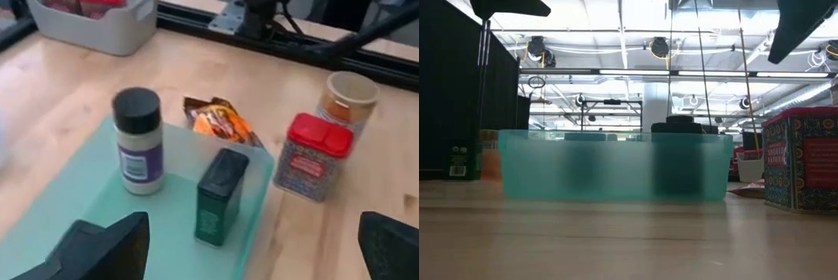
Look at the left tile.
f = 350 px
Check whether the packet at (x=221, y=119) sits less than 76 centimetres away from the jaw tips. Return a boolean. True
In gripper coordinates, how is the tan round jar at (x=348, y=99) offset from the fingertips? 12.1 centimetres right; 0.3 centimetres up; 26.2 centimetres forward
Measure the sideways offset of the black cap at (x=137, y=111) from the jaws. 8.4 centimetres left
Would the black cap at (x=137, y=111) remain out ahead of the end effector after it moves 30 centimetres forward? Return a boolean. False
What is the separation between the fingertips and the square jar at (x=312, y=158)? About 27.1 centimetres
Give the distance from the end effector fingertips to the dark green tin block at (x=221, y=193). About 18.5 centimetres
